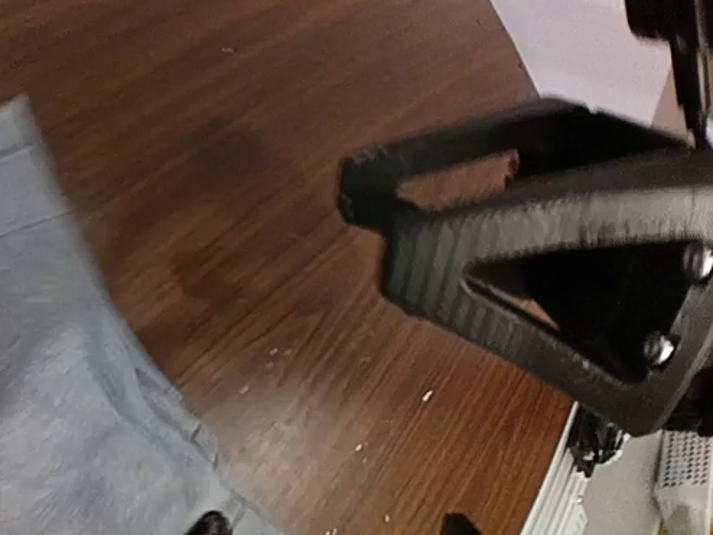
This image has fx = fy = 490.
Operator: please estimate depth for the spot at pixel column 260, row 147
Robot: 22.5 cm
Operator: I want to know how far the spot at pixel column 579, row 369 is from the spot at pixel column 326, row 299.
Robot: 15.9 cm
Operator: How far away does the spot at pixel column 641, row 20 sit from the point where this was shot?
Robot: 11.2 cm
Operator: The spot at pixel column 579, row 369 vs the spot at pixel column 36, row 489: is the first one farther from the camera?
Robot: No
Operator: Which is at less depth: the spot at pixel column 264, row 391 or the spot at pixel column 668, row 315?
Robot: The spot at pixel column 668, row 315
Operator: camera to the spot at pixel column 326, row 299 distance pls
Robot: 24.0 cm
